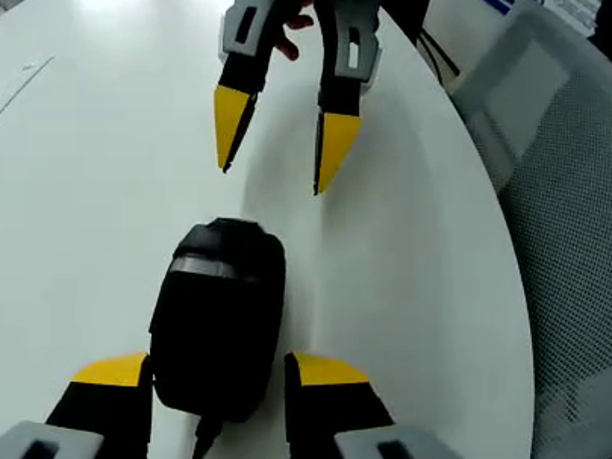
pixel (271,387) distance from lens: 16 cm
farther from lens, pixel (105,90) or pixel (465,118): Pixel (465,118)
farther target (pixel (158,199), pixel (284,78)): Pixel (284,78)
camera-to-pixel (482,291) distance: 21 cm
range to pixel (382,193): 25 cm
